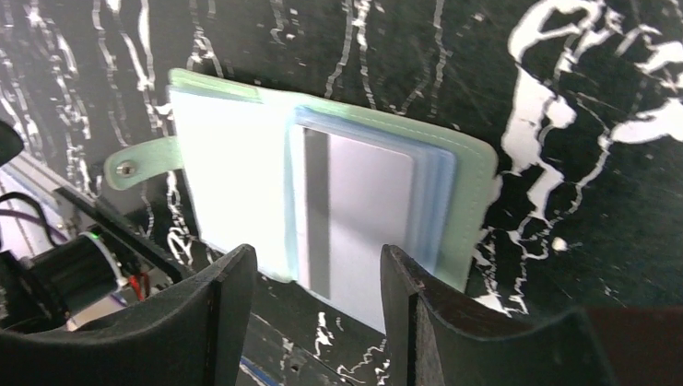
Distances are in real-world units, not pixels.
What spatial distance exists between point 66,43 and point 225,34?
16.4 cm

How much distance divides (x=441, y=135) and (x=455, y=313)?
71mm

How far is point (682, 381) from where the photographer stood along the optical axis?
3.0 centimetres

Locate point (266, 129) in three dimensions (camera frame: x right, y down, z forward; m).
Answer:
(-0.032, -0.027, 0.172)

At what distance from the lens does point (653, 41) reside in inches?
3.84

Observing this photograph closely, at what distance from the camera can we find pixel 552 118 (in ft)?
0.38

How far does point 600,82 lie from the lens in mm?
107

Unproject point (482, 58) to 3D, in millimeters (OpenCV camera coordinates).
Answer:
(42, -40, 121)

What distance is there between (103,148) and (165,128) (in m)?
0.10

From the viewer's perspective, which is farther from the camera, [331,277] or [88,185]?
[88,185]

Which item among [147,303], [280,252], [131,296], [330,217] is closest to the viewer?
[147,303]

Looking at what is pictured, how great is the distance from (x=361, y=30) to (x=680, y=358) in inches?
5.14

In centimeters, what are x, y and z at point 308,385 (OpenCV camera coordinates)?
(-2.3, 13.4, 27.2)

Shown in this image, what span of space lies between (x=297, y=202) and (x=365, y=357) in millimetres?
101

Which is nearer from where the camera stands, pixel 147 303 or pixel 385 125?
pixel 147 303

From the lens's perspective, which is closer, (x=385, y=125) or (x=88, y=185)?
(x=385, y=125)

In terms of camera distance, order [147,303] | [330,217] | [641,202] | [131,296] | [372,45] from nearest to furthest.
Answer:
[147,303] → [641,202] → [372,45] → [330,217] → [131,296]

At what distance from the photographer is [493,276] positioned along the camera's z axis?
150 mm

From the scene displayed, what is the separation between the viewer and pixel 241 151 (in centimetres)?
18.4

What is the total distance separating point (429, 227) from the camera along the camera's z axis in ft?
0.47

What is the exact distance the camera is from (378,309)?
6.95 inches

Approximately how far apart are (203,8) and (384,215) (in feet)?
0.41

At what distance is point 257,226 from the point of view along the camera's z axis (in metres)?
0.20
